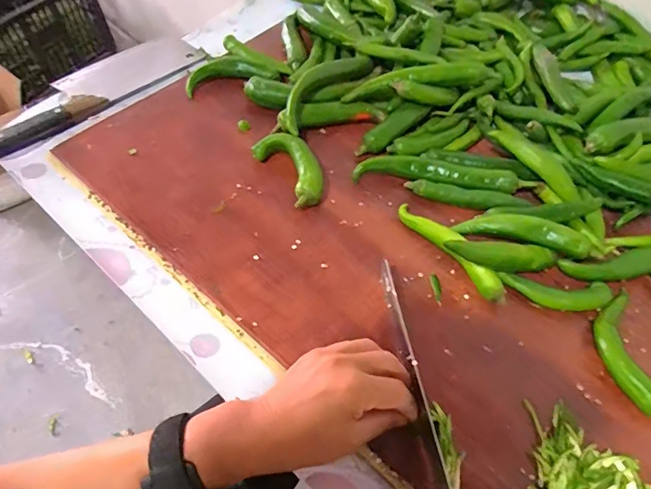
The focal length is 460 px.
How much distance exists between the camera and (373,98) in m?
0.547

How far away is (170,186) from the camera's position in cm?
47.1

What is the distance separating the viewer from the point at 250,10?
70.6cm

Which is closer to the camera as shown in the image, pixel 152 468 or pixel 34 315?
pixel 152 468

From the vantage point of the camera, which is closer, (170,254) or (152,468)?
(152,468)

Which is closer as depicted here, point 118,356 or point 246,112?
point 246,112

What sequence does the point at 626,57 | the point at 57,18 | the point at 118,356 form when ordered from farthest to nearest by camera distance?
the point at 57,18, the point at 118,356, the point at 626,57

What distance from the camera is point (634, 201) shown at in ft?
1.549

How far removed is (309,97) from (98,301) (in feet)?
2.923

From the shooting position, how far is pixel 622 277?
1.434ft

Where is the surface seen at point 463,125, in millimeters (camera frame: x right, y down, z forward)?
(160, -138, 542)

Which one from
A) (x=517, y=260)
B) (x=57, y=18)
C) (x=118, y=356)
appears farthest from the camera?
(x=57, y=18)

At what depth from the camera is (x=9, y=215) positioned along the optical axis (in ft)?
4.309

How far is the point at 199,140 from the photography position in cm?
52.9

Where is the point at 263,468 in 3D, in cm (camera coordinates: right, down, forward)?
(-4.2, 14.9, 30.1)

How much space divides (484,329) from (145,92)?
1.571 ft

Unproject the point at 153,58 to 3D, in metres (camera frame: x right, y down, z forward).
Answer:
(-0.222, -0.240, 0.599)

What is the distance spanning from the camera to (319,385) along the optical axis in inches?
12.07

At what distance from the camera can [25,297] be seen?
1.164 m

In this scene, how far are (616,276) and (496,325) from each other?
12.8cm

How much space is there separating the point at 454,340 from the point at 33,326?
1098 mm

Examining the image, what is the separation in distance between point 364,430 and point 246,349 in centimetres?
12.4

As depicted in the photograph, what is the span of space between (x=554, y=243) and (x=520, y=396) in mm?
147
